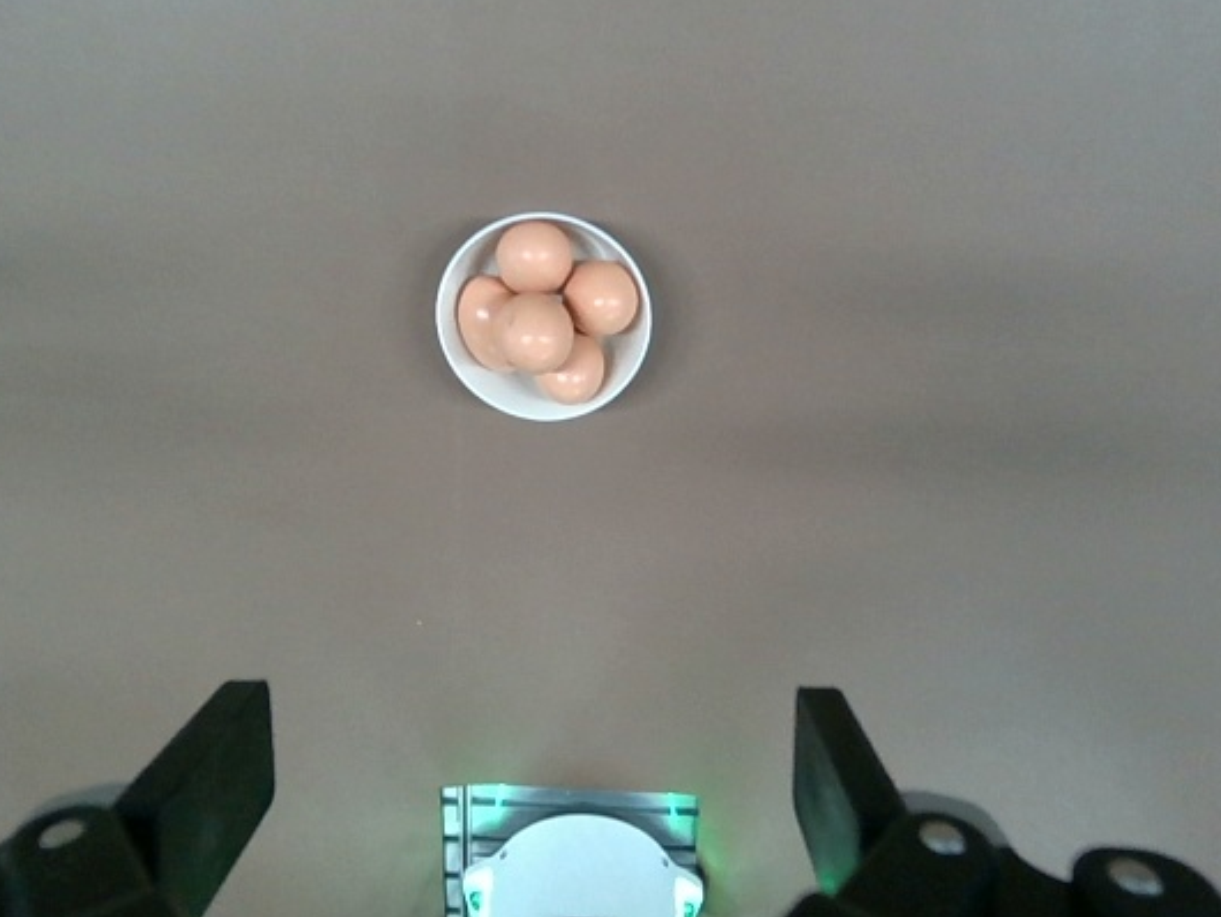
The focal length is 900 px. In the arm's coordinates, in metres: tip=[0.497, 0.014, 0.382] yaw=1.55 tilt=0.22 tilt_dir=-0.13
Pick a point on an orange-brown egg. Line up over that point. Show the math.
Orange-brown egg: at (602, 296)
Going straight down, the gripper lands at: (588, 283)
Gap right in the picture ~ 0.008 m
Gap up in the picture ~ -0.006 m
Picture right, in the arm's axes = (cos(yaw), sin(yaw)) = (cos(1.55), sin(1.55)) = (0.021, 1.000)
Picture up, in the arm's axes = (-sin(yaw), cos(yaw)) = (-1.000, 0.021)
Move = gap right * picture right + gap up * picture up = 0.008 * (0.021, 1.000) + (-0.006) * (-1.000, 0.021) = (0.006, 0.008) m
Goal = tip + move = (0.497, 0.014) + (0.006, 0.008) = (0.503, 0.022) m
Length of the move = sqrt(0.006**2 + 0.008**2) = 0.010 m
Lined up before moving (within 0.02 m)? 0.010 < 0.02, so yes
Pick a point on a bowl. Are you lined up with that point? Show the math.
Bowl: at (514, 395)
Going straight down, the gripper lands at: (588, 283)
Gap right in the picture ~ -0.045 m
Gap up in the picture ~ -0.069 m
Picture right, in the arm's axes = (cos(yaw), sin(yaw)) = (cos(1.55), sin(1.55)) = (0.021, 1.000)
Picture up, in the arm's axes = (-sin(yaw), cos(yaw)) = (-1.000, 0.021)
Move = gap right * picture right + gap up * picture up = -0.045 * (0.021, 1.000) + (-0.069) * (-1.000, 0.021) = (0.068, -0.046) m
Goal = tip + move = (0.497, 0.014) + (0.068, -0.046) = (0.565, -0.032) m
Length of the move = sqrt(0.068**2 + (-0.046)**2) = 0.082 m
Lined up (within 0.02 m)? 0.082 >= 0.02, so no
